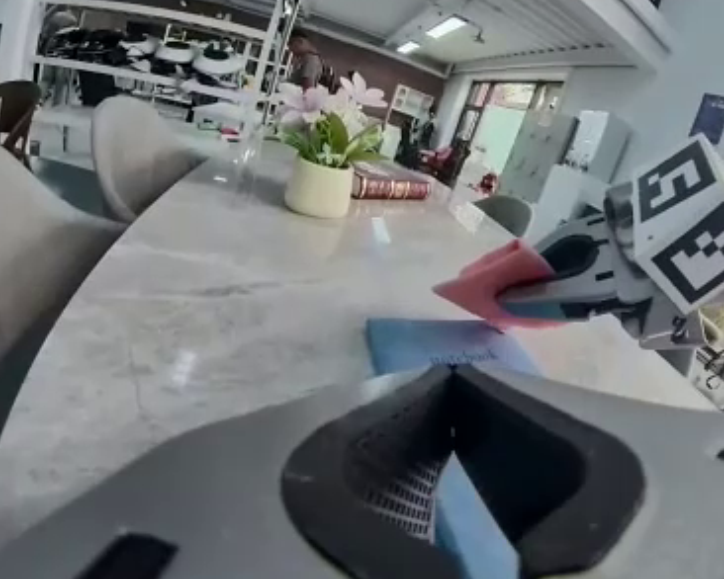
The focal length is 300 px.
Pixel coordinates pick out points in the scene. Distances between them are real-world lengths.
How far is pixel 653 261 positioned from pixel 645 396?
0.249 metres

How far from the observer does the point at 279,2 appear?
4.423 feet

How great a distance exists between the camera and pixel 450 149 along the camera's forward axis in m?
4.430

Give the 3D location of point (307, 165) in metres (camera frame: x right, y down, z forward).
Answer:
(-0.085, -0.176, 0.417)

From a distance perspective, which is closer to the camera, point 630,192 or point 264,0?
point 630,192

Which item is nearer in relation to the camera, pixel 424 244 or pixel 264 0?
pixel 424 244

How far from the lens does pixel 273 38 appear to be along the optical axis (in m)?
1.491

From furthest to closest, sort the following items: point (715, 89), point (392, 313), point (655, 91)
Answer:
point (655, 91) > point (715, 89) > point (392, 313)

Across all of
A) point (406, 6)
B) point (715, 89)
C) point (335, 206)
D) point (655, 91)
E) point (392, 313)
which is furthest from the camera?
point (406, 6)

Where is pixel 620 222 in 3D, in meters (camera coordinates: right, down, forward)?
(0.177, -0.039, 0.154)

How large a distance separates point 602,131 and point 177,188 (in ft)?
10.594

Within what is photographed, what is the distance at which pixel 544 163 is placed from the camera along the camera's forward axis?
265.1cm

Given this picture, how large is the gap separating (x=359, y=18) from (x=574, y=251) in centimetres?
600.2

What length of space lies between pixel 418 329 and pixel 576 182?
293.1 centimetres

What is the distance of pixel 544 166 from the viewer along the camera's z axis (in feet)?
8.706

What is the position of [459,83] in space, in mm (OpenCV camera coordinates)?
(1568, -3577, 4204)

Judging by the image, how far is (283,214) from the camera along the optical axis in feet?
1.414

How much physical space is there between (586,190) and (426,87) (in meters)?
3.673

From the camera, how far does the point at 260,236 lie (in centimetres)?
36.5

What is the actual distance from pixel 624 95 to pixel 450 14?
2486 millimetres

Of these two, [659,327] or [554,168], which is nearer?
[659,327]

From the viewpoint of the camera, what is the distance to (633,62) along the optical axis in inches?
61.61

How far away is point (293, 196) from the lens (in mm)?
439
